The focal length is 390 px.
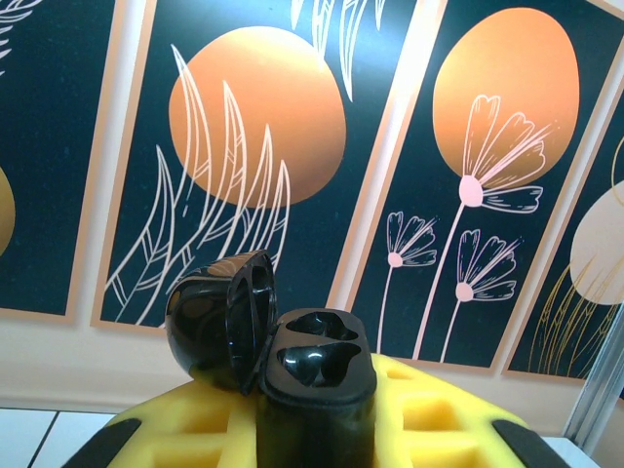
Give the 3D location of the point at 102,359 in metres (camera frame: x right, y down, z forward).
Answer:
(-0.286, 0.170, 0.528)

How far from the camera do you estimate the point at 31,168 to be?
45.0 centimetres

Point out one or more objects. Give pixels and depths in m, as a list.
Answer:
- open case (310, 363): 0.075 m

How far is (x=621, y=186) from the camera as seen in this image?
2.217 ft

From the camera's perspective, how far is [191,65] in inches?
18.22

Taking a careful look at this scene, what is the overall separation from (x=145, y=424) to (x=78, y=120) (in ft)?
1.599

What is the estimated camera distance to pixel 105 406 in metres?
0.533

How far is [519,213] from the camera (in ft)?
2.089

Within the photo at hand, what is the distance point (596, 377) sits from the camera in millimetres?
776

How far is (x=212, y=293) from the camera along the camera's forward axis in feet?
0.216

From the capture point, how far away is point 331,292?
23.17 inches

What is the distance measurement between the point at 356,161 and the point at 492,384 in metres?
0.508

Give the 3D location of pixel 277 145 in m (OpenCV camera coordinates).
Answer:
(-0.043, -0.120, 0.513)

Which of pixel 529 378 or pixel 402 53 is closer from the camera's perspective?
pixel 402 53

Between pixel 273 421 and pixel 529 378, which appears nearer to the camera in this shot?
pixel 273 421

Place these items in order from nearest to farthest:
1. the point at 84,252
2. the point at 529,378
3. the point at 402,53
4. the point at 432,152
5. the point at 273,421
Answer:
the point at 273,421, the point at 84,252, the point at 402,53, the point at 432,152, the point at 529,378

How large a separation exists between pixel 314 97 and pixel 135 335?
407mm

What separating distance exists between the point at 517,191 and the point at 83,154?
633mm
